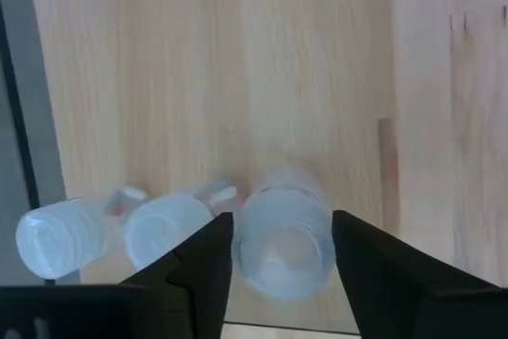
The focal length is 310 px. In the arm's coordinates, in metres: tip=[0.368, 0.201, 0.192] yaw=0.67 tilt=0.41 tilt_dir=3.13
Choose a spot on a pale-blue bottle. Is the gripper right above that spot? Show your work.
Pale-blue bottle: at (281, 247)
Where the gripper would land: (282, 225)
Gap right in the picture ≈ 0.003 m
Gap up in the picture ≈ -0.003 m
Picture right, in the arm's axes = (cos(yaw), sin(yaw)) = (cos(0.67), sin(0.67)) = (0.784, 0.621)
Picture up, in the arm's axes = (-sin(yaw), cos(yaw)) = (-0.621, 0.784)
Move = gap right · picture right + gap up · picture up = 0.003 · (0.784, 0.621) + (-0.003) · (-0.621, 0.784) = (0.004, 0.000) m
Target = tip + move = (0.368, 0.201) + (0.004, 0.000) = (0.372, 0.201) m
Distance to move = √(0.004² + 0.000²) = 0.004 m
Lined up (within 0.02 m)? 0.004 < 0.02, so yes
